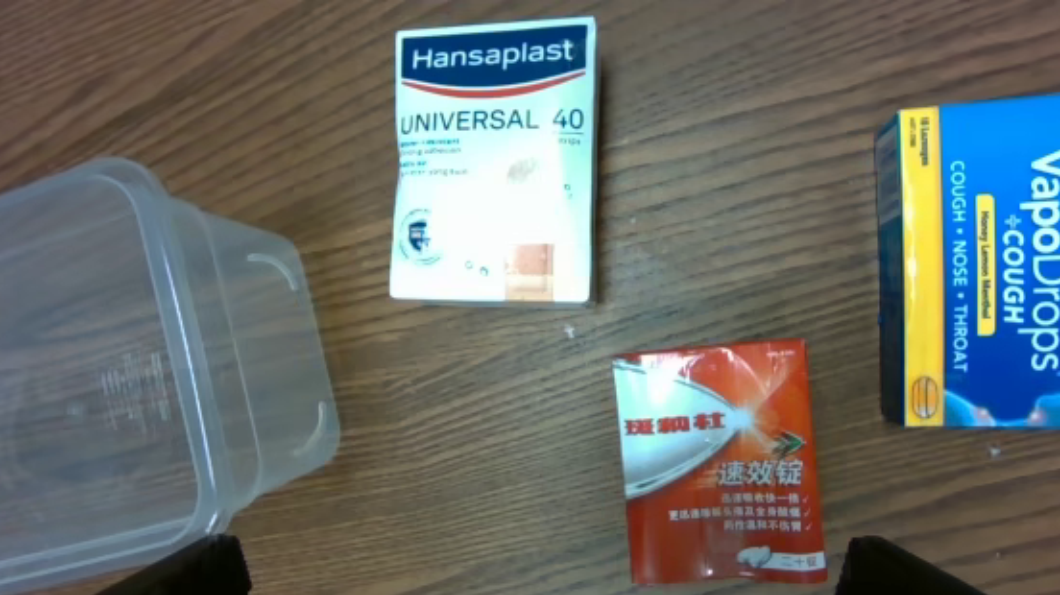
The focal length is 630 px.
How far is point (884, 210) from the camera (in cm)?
23.3
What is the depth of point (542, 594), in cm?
27.5
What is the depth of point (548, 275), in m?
0.235
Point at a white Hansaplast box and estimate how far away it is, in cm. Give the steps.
Location: (494, 79)
Endpoints: (399, 157), (595, 161)
Size in the image = √((595 − 399)² + (161 − 157)²) = 196 px
Physical size ≈ 7.6 cm
Depth = focal length × physical size ÷ size in the image = 630 × 7.6 ÷ 196 = 24.4 cm
